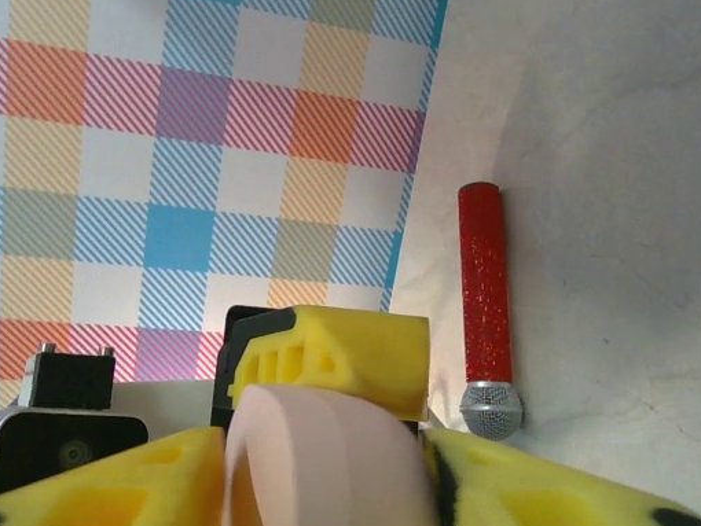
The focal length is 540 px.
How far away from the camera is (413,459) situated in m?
0.083

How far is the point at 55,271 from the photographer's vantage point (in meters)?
0.678

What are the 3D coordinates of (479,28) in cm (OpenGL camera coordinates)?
(14.1, 25.9, -59.7)

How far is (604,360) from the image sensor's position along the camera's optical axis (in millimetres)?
395

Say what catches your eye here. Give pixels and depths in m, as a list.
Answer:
- red toy microphone (484, 291): 0.490 m

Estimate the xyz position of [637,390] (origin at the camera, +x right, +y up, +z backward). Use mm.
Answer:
(188, -84, -367)

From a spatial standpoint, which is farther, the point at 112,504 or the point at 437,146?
the point at 437,146

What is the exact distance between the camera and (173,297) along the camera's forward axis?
0.732 meters

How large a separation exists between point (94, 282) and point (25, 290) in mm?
86

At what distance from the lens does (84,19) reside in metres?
0.614

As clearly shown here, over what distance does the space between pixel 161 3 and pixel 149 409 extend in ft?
1.995

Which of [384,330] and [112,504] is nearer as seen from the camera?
[112,504]

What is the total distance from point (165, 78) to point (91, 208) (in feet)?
0.624

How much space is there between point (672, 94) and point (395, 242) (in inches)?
18.78

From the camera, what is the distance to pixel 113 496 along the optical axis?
69 mm

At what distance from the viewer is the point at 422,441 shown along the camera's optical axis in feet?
0.296

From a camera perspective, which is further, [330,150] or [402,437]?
[330,150]

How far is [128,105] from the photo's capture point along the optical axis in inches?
25.69
